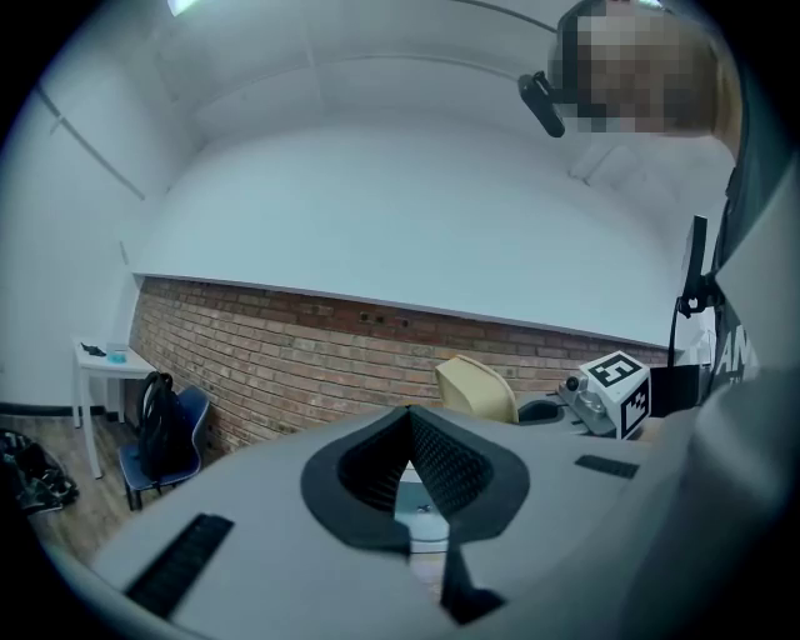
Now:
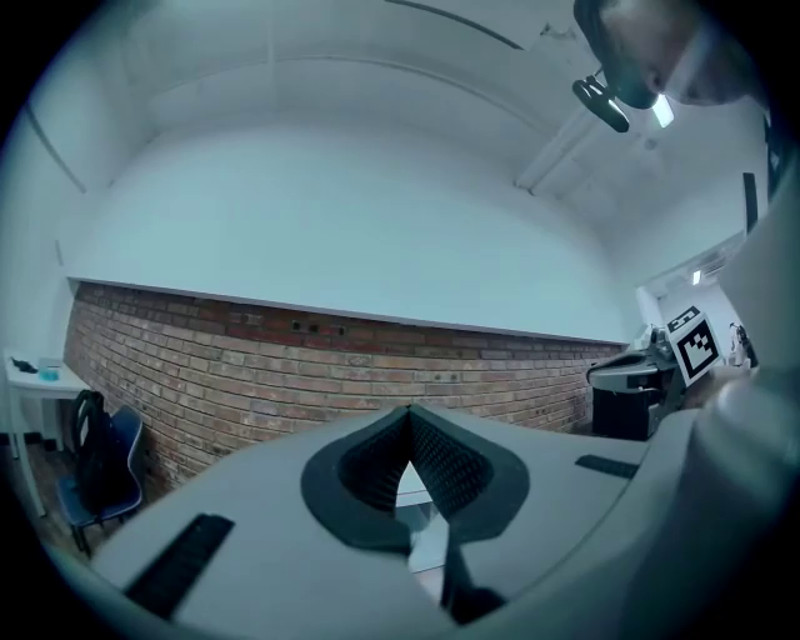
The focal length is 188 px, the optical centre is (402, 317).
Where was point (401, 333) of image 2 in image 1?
[462, 326]
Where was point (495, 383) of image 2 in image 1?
[549, 381]
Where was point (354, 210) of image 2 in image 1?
[416, 208]
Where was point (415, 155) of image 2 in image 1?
[468, 150]
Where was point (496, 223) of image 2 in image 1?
[554, 217]
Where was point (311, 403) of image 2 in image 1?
[376, 388]
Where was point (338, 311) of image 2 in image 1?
[405, 305]
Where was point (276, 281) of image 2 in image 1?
[348, 276]
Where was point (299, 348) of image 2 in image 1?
[366, 337]
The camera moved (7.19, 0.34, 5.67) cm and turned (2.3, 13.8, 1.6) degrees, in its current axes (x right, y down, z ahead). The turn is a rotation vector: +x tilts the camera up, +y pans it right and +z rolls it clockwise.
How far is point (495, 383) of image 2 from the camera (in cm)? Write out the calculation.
Match in image 1: (549, 381)
Lens distortion: too large to triangulate
Depth by eye: about 91.8 cm
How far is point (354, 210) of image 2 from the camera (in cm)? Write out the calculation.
Match in image 1: (416, 208)
Lens distortion: too large to triangulate
Depth by eye: about 81.6 cm
